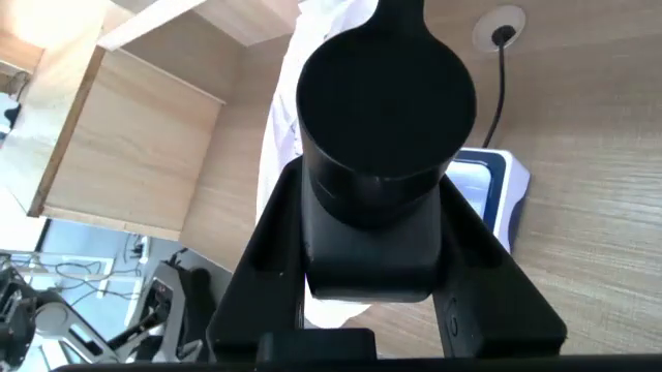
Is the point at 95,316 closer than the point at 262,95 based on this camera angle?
No

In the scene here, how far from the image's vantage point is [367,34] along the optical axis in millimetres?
65

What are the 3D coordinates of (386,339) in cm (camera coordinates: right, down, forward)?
(6.1, 17.6, 37.4)

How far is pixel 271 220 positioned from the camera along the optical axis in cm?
9.4

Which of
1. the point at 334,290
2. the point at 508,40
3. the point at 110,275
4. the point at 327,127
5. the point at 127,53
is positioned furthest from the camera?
the point at 110,275

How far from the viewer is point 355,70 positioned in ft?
0.206

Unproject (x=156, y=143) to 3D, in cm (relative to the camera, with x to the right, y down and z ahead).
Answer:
(-36.4, -8.2, 69.3)

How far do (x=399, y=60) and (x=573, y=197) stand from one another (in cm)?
32.0

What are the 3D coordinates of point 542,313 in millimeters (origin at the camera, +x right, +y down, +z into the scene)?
(44, 28, 70)

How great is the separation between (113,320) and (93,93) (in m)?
2.310

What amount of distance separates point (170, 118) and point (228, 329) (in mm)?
732

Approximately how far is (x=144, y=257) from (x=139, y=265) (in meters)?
0.099

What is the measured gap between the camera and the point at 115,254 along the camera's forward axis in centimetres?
259.4

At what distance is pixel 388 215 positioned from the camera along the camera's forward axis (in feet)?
0.250

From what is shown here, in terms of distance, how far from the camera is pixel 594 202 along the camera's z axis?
0.295 m

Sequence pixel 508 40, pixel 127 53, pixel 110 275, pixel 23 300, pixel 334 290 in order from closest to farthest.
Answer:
pixel 334 290 < pixel 508 40 < pixel 127 53 < pixel 23 300 < pixel 110 275

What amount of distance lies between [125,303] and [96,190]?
2.047 meters

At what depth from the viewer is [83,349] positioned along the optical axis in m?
1.398

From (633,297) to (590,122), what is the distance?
155 mm

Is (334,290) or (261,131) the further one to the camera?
(261,131)

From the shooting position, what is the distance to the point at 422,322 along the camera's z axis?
355 mm

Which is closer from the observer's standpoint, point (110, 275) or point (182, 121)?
point (182, 121)

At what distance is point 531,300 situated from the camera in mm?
73
